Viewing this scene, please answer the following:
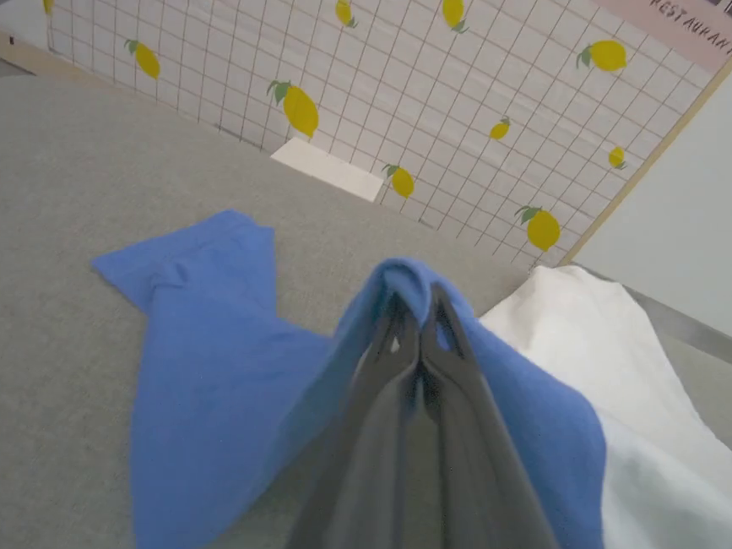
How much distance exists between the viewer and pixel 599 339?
364mm

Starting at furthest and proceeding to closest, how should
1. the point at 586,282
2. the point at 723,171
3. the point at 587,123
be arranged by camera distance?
the point at 723,171, the point at 587,123, the point at 586,282

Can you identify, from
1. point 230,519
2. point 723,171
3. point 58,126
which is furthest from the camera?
point 723,171

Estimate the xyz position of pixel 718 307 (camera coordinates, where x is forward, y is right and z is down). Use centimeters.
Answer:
(115.3, 108.0, 10.0)

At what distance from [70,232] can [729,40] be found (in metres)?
0.970

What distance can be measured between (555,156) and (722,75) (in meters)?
0.315

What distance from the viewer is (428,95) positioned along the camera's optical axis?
0.812m

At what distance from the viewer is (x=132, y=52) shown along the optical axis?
2.973ft

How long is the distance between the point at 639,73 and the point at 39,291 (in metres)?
0.901

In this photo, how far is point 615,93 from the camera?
2.379 feet

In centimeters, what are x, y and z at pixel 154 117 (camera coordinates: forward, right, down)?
(40.4, -20.0, -14.9)

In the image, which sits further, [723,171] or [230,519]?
[723,171]

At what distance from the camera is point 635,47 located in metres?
0.676

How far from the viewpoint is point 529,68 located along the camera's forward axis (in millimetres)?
738

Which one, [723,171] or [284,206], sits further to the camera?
[723,171]

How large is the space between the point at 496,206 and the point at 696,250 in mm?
650

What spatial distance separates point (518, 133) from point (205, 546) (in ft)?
2.758

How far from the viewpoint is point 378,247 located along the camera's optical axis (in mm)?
363

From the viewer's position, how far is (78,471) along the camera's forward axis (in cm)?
18.1

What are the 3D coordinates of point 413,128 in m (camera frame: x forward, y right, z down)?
(0.859, 0.100, -0.308)

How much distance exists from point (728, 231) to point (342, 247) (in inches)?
47.43

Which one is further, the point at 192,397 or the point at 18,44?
the point at 18,44

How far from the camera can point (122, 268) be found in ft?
0.850
